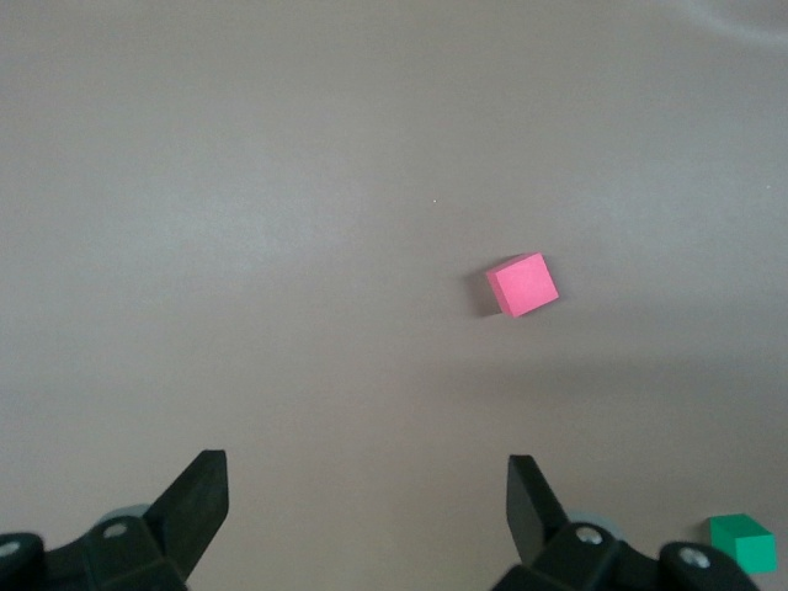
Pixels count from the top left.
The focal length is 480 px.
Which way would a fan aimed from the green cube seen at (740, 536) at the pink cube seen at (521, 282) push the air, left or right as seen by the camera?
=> left
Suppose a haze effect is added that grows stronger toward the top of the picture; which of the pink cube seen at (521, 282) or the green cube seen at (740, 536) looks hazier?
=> the pink cube
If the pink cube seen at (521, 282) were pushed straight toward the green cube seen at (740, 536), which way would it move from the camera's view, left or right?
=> right
